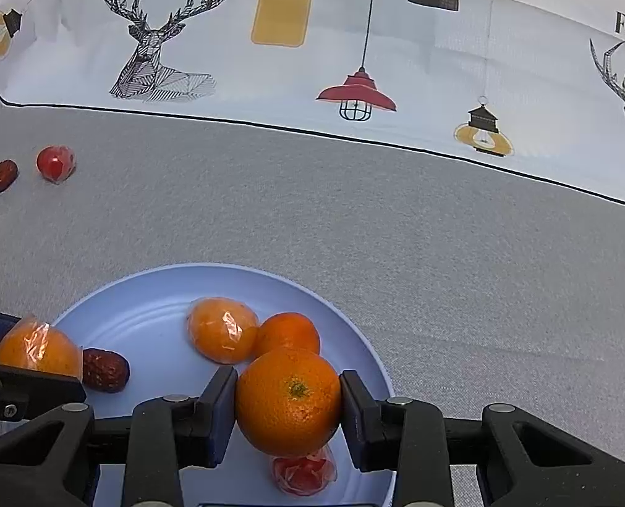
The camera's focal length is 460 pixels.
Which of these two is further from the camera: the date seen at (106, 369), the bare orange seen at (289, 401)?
The date
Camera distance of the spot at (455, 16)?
45.6 cm
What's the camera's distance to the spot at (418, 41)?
46.8 cm
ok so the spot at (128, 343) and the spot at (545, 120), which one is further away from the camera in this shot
The spot at (545, 120)
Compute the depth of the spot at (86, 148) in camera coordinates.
39.7 cm
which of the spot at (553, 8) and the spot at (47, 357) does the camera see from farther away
The spot at (553, 8)
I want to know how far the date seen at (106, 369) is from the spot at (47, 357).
7.4 cm
